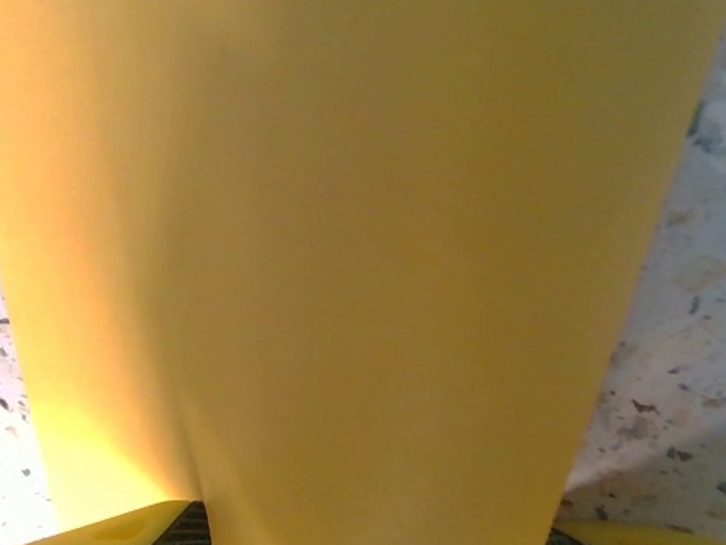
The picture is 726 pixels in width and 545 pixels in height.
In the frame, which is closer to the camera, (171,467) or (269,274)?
(269,274)

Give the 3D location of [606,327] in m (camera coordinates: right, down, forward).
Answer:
(0.028, 0.006, 0.068)

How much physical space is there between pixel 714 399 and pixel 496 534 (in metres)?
0.034

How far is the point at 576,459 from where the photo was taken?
7.8 cm

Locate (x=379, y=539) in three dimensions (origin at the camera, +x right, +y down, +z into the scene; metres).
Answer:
(0.002, 0.039, 0.086)

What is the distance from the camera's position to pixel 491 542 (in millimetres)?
82

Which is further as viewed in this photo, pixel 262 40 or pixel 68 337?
pixel 68 337

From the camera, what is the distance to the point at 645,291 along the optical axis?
0.218ft

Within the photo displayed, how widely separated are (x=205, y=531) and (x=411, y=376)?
44 mm

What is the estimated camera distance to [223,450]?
0.088 meters

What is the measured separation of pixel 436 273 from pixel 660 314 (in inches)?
1.02

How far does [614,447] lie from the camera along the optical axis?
2.98 inches

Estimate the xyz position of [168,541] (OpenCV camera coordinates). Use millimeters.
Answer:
(-25, 35, 76)

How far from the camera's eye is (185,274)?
78mm

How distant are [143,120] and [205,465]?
0.051 metres

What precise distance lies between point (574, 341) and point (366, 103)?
0.035 m

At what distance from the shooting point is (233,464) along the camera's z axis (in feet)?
0.290

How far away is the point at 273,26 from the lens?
0.207 feet

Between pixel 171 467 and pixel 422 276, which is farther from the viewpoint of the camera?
pixel 171 467

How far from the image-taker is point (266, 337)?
78 mm

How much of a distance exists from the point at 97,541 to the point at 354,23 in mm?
68
